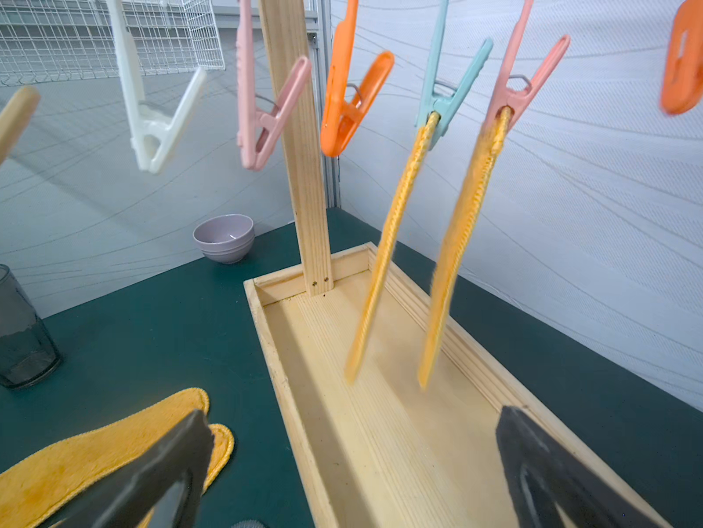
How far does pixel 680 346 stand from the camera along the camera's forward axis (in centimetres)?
36.1

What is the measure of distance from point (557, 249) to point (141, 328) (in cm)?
63.8

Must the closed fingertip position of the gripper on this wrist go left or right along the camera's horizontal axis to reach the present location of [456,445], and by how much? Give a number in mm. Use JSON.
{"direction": "right", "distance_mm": 114}

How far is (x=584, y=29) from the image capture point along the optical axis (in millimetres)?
325

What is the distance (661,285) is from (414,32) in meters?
0.479

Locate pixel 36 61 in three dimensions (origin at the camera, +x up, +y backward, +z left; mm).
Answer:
(259, -399, 435)

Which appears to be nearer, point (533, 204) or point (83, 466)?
point (83, 466)

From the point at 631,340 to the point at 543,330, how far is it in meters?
0.101

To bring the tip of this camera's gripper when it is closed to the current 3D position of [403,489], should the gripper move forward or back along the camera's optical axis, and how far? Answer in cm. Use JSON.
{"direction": "forward", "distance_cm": 19.8}

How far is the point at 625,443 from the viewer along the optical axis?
0.334 m

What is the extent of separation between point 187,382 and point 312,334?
0.570 ft

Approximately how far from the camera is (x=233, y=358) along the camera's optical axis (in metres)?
0.420

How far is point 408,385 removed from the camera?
1.261 ft

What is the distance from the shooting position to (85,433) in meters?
0.339

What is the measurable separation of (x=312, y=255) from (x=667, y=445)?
0.478 m

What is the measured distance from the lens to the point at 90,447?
1.059 ft

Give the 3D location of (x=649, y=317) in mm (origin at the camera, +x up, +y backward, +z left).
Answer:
(-62, -373, -372)

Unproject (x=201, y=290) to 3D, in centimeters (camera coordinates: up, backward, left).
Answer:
(-4.5, -53.8, 27.3)

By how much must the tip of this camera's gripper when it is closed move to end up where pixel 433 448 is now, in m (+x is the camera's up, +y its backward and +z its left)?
(-0.136, -0.228, -0.088)

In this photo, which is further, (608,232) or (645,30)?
(608,232)

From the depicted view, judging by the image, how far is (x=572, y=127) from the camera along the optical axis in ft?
1.191

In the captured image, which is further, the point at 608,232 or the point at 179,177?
the point at 179,177

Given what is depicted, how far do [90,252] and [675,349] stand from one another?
2.969 ft

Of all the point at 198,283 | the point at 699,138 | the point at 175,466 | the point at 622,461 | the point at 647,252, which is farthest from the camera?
the point at 198,283

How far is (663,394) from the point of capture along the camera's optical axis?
0.381m

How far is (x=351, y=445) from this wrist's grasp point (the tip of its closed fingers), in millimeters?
266

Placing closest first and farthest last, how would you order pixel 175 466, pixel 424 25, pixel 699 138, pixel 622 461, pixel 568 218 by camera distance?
pixel 175 466 → pixel 699 138 → pixel 622 461 → pixel 568 218 → pixel 424 25
